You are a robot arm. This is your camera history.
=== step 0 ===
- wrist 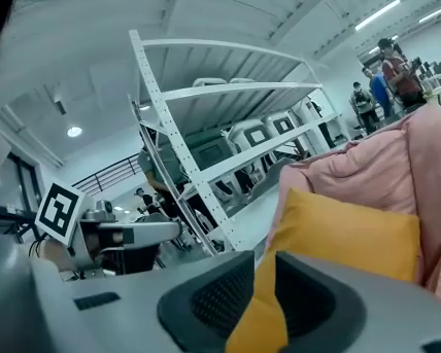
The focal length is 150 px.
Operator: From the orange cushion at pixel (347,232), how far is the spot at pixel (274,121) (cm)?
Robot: 117.8 cm
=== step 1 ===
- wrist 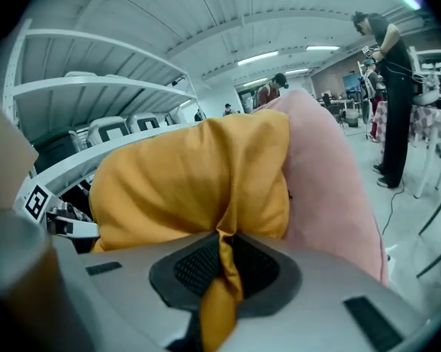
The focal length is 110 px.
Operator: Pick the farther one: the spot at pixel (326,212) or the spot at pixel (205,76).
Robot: The spot at pixel (205,76)
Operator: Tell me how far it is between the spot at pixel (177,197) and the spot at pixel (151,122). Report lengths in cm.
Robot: 117.9 cm
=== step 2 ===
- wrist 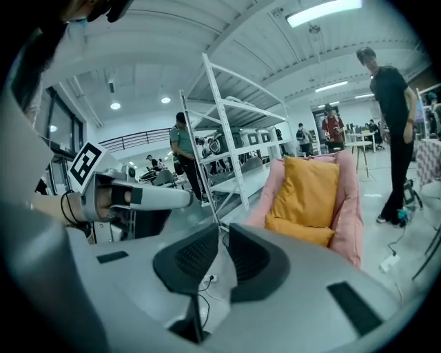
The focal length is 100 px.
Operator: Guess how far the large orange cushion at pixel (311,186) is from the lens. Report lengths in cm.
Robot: 48.9 cm
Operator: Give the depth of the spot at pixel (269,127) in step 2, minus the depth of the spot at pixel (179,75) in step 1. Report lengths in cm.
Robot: 86.5 cm
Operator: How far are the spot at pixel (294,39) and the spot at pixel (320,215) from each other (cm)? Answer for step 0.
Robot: 380.5 cm
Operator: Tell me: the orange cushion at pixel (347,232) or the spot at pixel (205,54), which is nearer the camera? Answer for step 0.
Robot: The orange cushion at pixel (347,232)
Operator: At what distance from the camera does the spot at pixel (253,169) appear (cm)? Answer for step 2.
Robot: 184.9 cm
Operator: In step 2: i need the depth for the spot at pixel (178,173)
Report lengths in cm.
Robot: 197.4 cm
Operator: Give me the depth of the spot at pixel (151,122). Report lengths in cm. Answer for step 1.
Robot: 96.1 cm
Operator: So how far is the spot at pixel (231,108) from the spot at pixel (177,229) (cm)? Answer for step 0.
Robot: 120.3 cm
